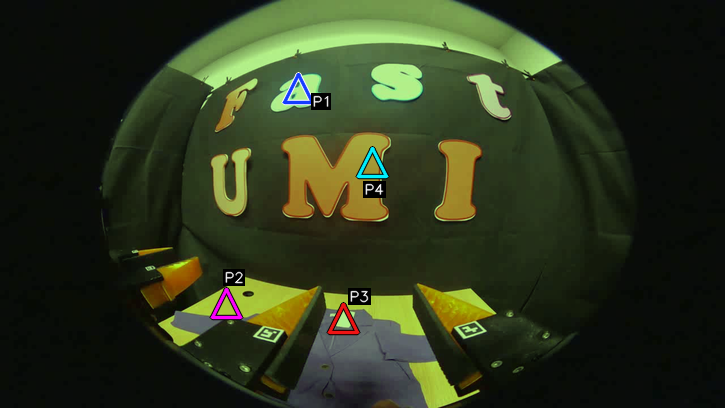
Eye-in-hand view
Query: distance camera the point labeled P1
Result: 19.4 in
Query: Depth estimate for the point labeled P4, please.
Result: 20.1 in
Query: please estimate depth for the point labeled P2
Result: 18.6 in
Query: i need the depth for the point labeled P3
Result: 19.7 in
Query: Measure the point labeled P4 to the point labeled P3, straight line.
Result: 22.7 in
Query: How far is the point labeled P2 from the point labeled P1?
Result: 38.9 in
